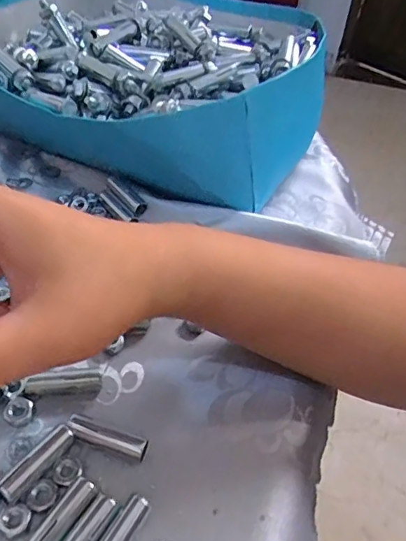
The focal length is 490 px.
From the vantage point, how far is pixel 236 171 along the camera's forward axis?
336mm

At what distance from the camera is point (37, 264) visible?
0.544 ft

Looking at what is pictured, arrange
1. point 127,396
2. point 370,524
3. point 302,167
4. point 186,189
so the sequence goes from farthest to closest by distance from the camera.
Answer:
point 370,524
point 302,167
point 186,189
point 127,396

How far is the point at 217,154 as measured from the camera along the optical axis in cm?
32.4

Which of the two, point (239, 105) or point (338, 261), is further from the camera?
point (239, 105)

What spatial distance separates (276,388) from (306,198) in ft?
0.59

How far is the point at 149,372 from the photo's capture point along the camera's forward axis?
27.1cm

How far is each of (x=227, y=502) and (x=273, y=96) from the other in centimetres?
24.7

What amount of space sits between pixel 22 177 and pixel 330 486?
0.89m

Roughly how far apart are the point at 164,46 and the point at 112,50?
4.7 centimetres

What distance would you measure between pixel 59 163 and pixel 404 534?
3.265 feet

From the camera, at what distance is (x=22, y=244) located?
0.540ft

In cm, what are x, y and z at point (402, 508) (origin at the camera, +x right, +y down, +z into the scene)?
(38.6, 46.3, 100.1)

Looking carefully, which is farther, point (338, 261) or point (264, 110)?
point (264, 110)

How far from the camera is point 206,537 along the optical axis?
216mm

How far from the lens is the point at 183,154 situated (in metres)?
0.32

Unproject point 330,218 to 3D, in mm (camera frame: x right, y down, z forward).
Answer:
(97, -40, 381)

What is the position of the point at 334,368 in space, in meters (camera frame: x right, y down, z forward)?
(0.068, 0.051, 0.263)

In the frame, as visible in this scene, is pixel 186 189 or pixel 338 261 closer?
pixel 338 261

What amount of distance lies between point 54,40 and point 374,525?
1032 mm

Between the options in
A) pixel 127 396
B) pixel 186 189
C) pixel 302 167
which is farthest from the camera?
pixel 302 167

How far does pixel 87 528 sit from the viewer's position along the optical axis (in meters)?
0.20

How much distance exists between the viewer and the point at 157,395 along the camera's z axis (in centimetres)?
26.1
